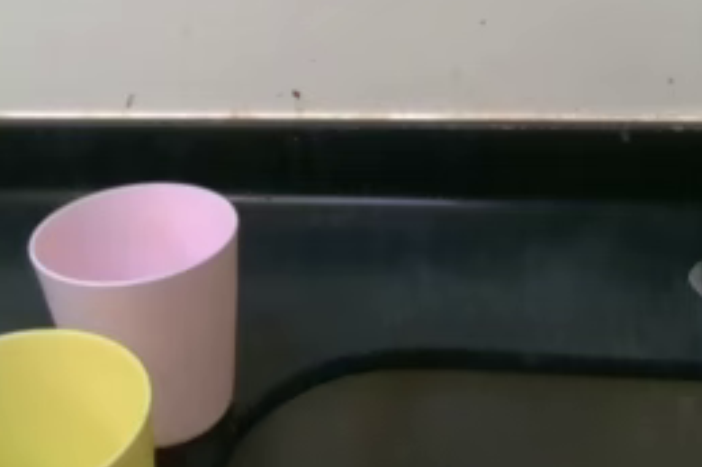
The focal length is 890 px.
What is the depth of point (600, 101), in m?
0.472
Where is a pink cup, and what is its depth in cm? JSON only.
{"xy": [152, 244], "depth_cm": 34.8}
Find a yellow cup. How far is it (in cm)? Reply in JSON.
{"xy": [9, 465], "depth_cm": 25.9}
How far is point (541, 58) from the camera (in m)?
0.466
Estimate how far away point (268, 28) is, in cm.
48.3
